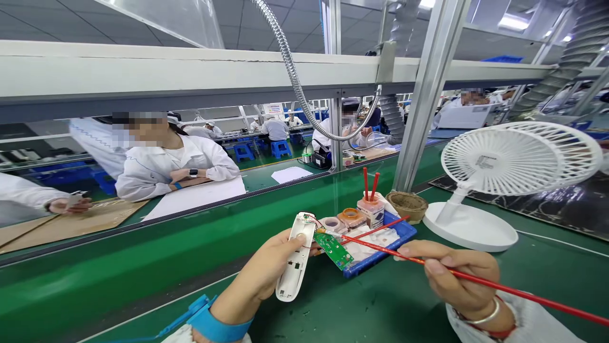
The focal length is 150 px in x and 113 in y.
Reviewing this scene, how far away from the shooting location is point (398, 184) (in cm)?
50.6

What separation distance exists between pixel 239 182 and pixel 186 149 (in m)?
0.367

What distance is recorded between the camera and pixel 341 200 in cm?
98.1

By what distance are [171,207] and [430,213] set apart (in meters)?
0.936

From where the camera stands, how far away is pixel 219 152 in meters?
0.841

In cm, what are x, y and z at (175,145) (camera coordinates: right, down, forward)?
(-66.9, -17.4, 76.0)

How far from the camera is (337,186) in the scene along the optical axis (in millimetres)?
880

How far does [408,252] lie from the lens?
0.578ft

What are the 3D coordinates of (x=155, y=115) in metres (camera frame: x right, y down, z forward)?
(-0.661, -0.321, 0.650)

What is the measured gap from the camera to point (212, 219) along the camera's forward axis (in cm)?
52.7

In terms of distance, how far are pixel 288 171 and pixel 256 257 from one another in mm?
687

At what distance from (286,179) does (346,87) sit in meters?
0.582

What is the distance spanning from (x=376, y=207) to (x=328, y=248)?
182mm

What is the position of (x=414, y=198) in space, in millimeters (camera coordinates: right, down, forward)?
(324, 110, 435)

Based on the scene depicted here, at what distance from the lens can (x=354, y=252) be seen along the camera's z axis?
30.5 cm

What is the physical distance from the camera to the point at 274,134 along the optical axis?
351.4 centimetres

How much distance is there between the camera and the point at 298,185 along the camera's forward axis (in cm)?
66.8
